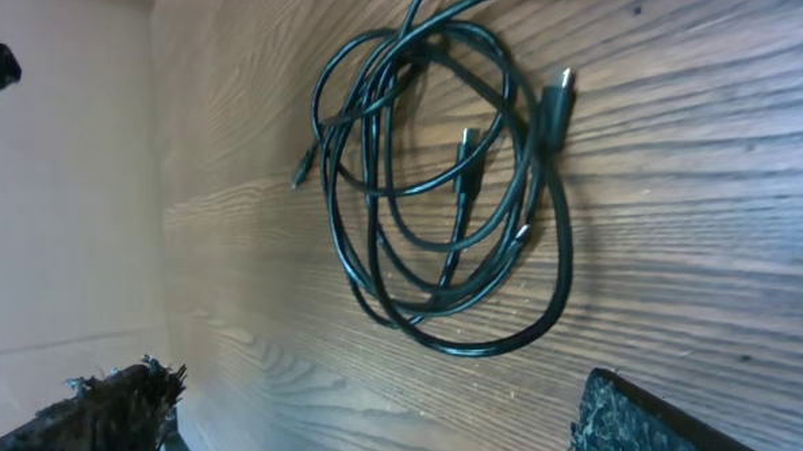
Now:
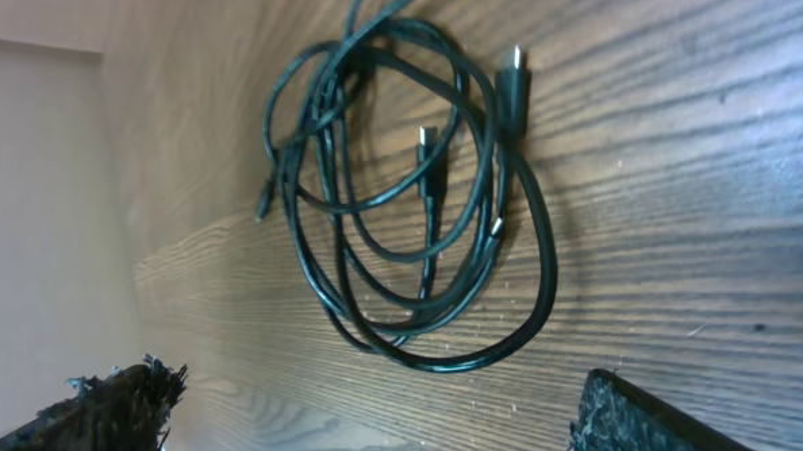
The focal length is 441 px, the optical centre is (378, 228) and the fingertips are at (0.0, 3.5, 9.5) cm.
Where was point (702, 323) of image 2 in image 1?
[694, 346]
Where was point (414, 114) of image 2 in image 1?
[459, 112]
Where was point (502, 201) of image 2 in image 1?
[530, 209]
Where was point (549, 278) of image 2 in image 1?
[564, 286]
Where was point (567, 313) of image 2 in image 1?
[574, 319]
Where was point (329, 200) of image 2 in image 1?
[367, 182]
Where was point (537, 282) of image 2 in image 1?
[551, 287]
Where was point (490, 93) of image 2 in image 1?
[534, 106]
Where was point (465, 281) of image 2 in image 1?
[485, 276]
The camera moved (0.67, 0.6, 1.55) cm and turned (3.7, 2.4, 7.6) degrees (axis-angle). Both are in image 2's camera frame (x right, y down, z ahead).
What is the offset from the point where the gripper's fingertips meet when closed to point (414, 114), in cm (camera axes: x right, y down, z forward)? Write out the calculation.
Match in image 1: (459, 112)
Lens distortion: small
Without the rotation = (459, 112) rotated by (-3.7, -2.4, -7.6) degrees = (425, 134)
Parallax in y = 134 − 114 = 20 px
Pixels from centre = 134 − 228 = -94 px
Depth = (focal length × move down − pixels from centre × move ahead) ÷ parallax = (441 × 0.6 − (-94) × 1.55) ÷ 20 = (264.6 − (-145.7)) ÷ 20 = 410.3 ÷ 20 = 20.5 cm
Right of the camera = (x − centre x) × depth ÷ focal length = (414 − 378) × 20.5 ÷ 441 = 1.7 cm
Down from the camera = (y − centre y) × depth ÷ focal length = (114 − 228) × 20.5 ÷ 441 = -5.3 cm
From the fingertips = (right, down, depth) − fingertips = (1.7, -5.3, 20.5) − (0.0, 3.5, 9.5) = (1.7, -8.8, 11.0) cm
Would the fingertips close on that exact spot? no
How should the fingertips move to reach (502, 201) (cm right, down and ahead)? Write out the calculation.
Match in image 1: (530, 209)
Lens distortion: small
Without the rotation = (530, 209) rotated by (-3.7, -2.4, -7.6) degrees = (507, 219)
Parallax in y = 219 − 201 = 18 px
Pixels from centre = 219 − 228 = -9 px
Depth = (focal length × move down − pixels from centre × move ahead) ÷ parallax = (441 × 0.6 − (-9) × 1.55) ÷ 18 = (264.6 − (-13.95)) ÷ 18 = 278.55 ÷ 18 = 15.5 cm
Right of the camera = (x − centre x) × depth ÷ focal length = (502 − 378) × 15.5 ÷ 441 = 4.4 cm
Down from the camera = (y − centre y) × depth ÷ focal length = (201 − 228) × 15.5 ÷ 441 = -0.9 cm
From the fingertips = (right, down, depth) − fingertips = (4.4, -0.9, 15.5) − (0.0, 3.5, 9.5) = (4.4, -4.4, 6.0) cm
Would the fingertips close on that exact spot? no
